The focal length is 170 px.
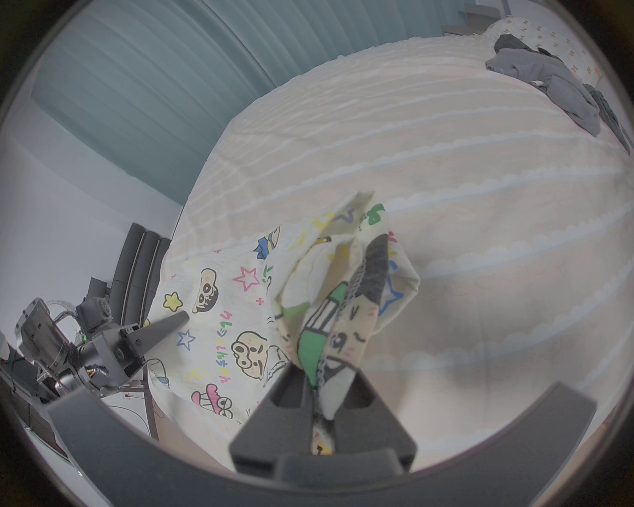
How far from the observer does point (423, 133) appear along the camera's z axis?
188mm

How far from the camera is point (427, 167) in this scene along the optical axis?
0.558 ft

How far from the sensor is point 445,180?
15.4 centimetres

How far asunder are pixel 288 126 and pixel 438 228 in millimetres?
433

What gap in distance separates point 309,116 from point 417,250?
16.16 inches

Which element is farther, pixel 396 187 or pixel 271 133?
pixel 271 133

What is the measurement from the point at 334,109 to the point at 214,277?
41.0 centimetres

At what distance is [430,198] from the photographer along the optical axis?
0.515 ft

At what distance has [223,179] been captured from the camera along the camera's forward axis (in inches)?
17.08

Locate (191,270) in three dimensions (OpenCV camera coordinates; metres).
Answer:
(-0.149, 0.020, 0.174)

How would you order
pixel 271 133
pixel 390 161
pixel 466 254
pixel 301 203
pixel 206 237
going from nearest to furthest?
pixel 466 254 → pixel 390 161 → pixel 301 203 → pixel 206 237 → pixel 271 133

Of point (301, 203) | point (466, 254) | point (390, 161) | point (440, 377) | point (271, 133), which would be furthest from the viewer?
point (271, 133)

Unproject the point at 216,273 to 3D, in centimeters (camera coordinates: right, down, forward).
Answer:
(-10.2, 2.0, 15.9)

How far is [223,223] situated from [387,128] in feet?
1.165

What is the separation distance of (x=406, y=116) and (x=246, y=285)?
0.340 meters

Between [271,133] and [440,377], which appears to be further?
[271,133]

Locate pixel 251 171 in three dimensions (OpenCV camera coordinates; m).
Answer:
(-0.151, -0.194, 0.361)

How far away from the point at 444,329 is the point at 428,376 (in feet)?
0.133

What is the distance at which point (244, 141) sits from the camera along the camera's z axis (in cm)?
49.1

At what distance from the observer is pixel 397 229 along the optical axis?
0.538ft

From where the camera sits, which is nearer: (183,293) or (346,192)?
(183,293)

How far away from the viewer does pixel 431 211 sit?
15.3 cm

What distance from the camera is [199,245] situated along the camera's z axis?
1.161ft
